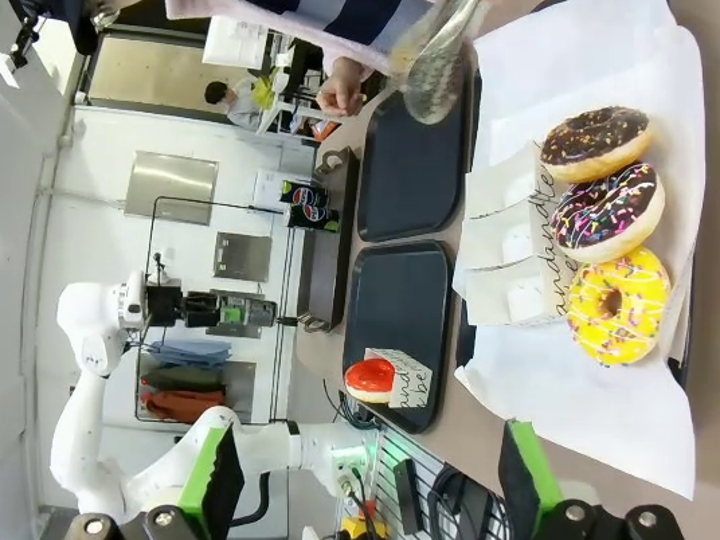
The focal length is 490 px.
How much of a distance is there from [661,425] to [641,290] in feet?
0.327

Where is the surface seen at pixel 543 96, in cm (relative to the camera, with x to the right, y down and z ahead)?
(18.4, -17.6, 45.0)

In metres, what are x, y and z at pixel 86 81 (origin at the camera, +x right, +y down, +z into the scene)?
(-1.875, -1.337, 2.863)

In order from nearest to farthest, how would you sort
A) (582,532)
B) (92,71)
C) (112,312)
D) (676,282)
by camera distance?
1. (582,532)
2. (676,282)
3. (112,312)
4. (92,71)

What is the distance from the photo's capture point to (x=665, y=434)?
290 mm

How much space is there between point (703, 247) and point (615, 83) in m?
0.161

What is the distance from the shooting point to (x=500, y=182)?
0.450 meters

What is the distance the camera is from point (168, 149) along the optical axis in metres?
3.043

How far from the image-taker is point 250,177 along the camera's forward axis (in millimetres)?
3210

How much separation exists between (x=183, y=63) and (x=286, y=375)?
2.286 meters

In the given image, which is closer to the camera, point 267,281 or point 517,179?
point 517,179

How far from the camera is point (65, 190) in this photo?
282.3cm

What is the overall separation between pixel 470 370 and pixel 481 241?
0.134m

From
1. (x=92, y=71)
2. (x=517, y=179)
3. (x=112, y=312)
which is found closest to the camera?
(x=517, y=179)

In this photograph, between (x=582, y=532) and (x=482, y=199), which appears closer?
(x=582, y=532)

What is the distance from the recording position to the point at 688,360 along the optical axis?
0.293 metres

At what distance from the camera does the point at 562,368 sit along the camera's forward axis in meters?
0.399

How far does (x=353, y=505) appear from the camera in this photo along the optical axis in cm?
101.8

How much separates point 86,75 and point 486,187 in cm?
336.6

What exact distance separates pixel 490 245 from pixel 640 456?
0.227 m

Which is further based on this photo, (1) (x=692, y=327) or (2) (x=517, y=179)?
(2) (x=517, y=179)

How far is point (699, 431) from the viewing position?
0.925ft

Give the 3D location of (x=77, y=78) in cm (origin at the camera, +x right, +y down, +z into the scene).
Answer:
(-192.7, -134.9, 281.2)
